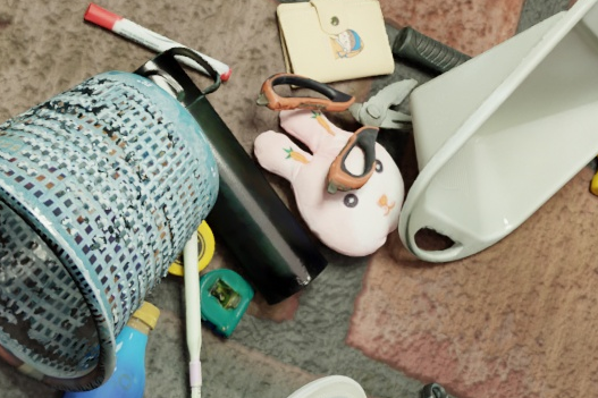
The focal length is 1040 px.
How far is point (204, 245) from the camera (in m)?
0.929
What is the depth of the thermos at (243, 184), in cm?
94.7
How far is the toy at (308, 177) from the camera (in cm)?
99.7
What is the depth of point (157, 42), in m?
0.955
